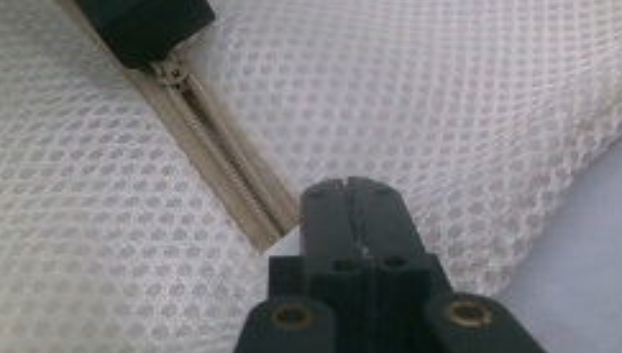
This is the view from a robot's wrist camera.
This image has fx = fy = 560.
Given the spot at [195, 6] and the spot at [90, 211], the farther one from the lens is the spot at [195, 6].
Given the spot at [88, 8] and the spot at [523, 203], the farther one from the lens is the spot at [88, 8].
In camera coordinates, the tan zipper at [206, 144] has a depth of 4.2 inches.
Going straight from the spot at [88, 8] to the tan zipper at [206, 144] covers 1.7 inches.
